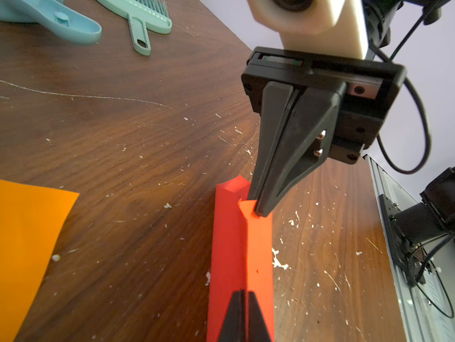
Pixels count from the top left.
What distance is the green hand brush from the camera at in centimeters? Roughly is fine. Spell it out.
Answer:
thirty-one centimetres
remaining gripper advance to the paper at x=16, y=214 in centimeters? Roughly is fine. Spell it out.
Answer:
three centimetres
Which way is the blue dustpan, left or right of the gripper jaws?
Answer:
left
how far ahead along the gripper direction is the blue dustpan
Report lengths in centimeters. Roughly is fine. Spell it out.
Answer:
fifteen centimetres
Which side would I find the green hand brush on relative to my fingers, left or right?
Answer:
left
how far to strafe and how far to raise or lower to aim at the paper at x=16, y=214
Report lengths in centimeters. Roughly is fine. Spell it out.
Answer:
left by thirteen centimetres; up by three centimetres
